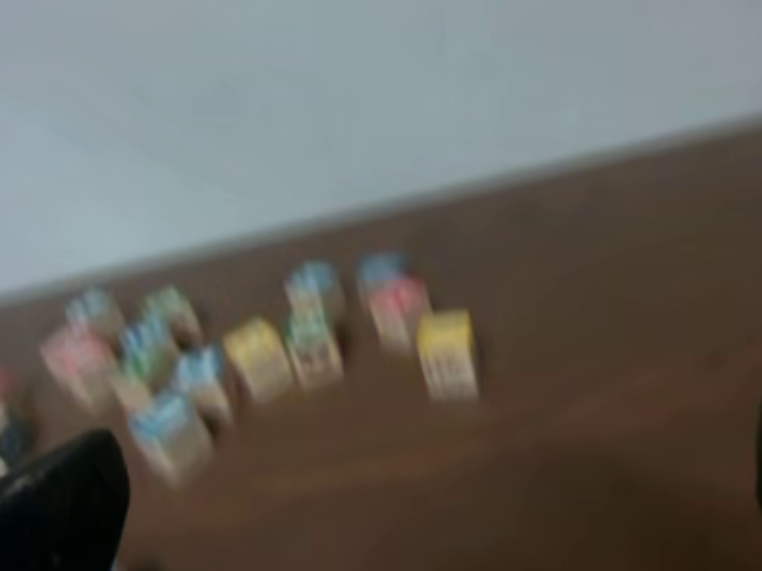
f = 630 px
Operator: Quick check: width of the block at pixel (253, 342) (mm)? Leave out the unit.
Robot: 32
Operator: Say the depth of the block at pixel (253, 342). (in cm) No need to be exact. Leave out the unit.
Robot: 41
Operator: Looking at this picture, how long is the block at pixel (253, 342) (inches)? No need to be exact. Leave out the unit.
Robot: 2
